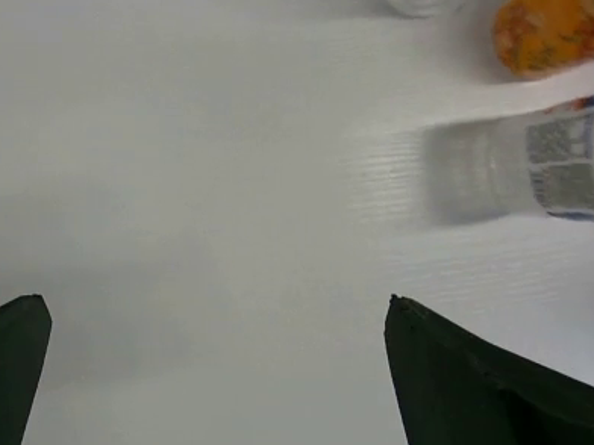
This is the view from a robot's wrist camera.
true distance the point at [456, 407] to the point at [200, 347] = 12.6 inches
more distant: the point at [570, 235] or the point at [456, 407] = the point at [570, 235]
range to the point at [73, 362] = 15.7 inches
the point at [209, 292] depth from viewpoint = 15.9 inches
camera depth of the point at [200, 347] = 15.9 inches
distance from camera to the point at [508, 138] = 14.9 inches
